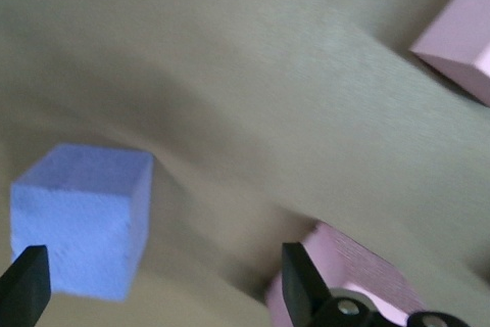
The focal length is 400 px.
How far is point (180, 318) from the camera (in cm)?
26.4
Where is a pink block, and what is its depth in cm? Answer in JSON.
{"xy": [468, 44], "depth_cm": 17.4}
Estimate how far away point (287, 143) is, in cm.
23.2
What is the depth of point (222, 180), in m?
0.240
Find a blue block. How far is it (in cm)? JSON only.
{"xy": [80, 202], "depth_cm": 18.4}
